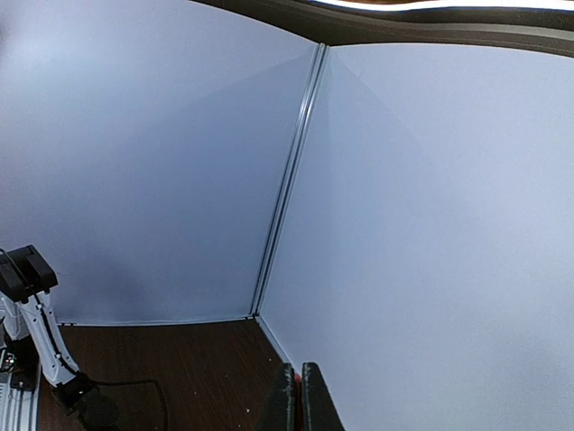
<question>The spot at pixel column 279, row 93 to the spot at pixel column 241, row 323, how far (cm)?</question>
<answer>75.5</answer>
<question>From the camera, how far is the spot at pixel column 416, row 393 (cm)?</question>
<answer>50.5</answer>
<question>From where this photo was taken, how far away is the spot at pixel column 279, row 93 (cm)?</question>
<answer>83.7</answer>
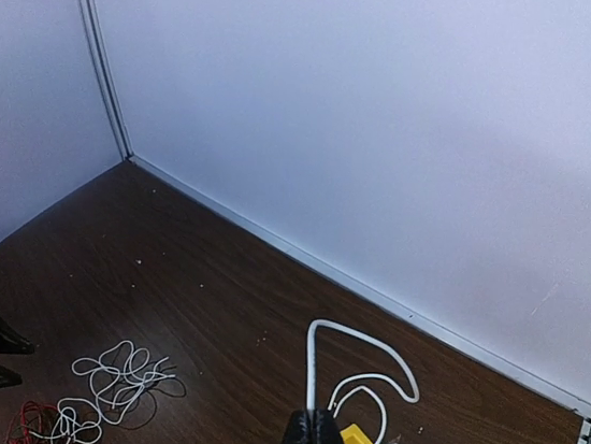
<question>The spot at pixel column 446, row 320 to the spot at pixel column 29, row 248, how far (cm)?</question>
<answer>81.6</answer>
<question>From the camera, how far is the spot at pixel column 446, row 320 (cm)?</question>
<answer>49.1</answer>
<question>From where this photo was taken, how far away is the spot at pixel column 29, row 248 (cm)?</question>
<answer>64.3</answer>
